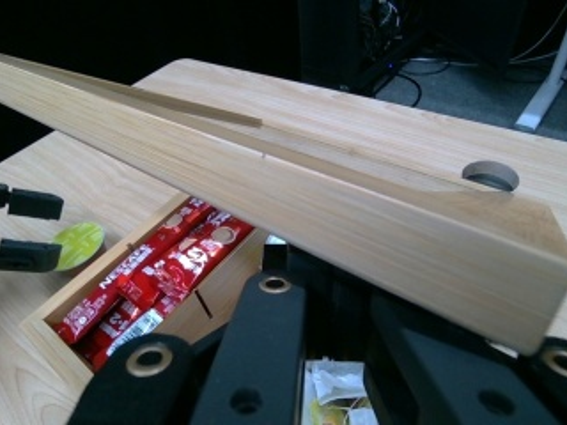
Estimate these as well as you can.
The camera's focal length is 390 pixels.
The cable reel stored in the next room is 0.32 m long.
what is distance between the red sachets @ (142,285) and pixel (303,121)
0.311 meters

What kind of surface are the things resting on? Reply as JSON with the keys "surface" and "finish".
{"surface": "table", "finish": "light wood grain"}

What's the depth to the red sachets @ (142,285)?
0.236 meters

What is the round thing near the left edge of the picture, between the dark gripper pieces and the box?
A green, lime-patterned round object

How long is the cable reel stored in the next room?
0.32 m

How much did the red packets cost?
Can't tell from the photo

